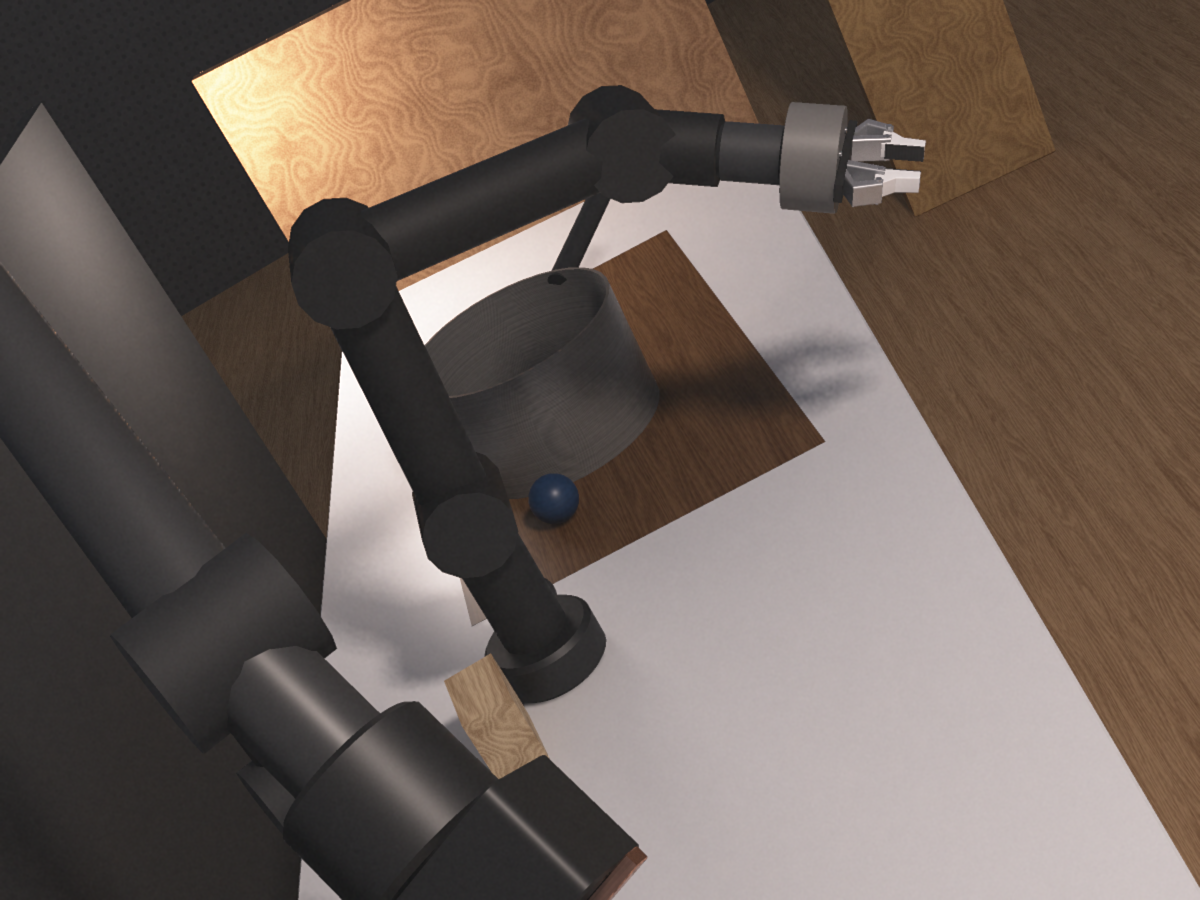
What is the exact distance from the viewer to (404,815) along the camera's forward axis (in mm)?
617

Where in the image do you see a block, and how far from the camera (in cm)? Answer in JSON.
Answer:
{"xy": [494, 717], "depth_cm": 117.0}

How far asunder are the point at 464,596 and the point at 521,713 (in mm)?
265

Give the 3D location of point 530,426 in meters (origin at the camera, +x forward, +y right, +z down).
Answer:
(1.474, -0.059, -0.020)

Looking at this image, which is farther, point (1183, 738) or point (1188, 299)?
point (1188, 299)

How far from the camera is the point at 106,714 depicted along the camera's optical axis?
1.450 meters

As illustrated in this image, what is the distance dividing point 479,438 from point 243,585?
0.841m

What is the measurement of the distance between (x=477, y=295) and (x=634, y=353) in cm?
47.2

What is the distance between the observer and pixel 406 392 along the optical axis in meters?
1.146

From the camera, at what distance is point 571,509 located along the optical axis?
1.438 meters

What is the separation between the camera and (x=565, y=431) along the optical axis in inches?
58.30

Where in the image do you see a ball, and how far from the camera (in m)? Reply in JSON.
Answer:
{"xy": [553, 498], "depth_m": 1.429}

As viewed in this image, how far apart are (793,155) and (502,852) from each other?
0.668 metres

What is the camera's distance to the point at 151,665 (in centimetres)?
64.0

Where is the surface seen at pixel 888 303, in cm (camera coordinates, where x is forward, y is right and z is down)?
(291.6, 48.8, -24.8)

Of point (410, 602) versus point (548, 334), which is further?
point (548, 334)

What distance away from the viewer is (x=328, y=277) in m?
1.091

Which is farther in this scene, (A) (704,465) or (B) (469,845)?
(A) (704,465)

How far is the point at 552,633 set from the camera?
1250 millimetres
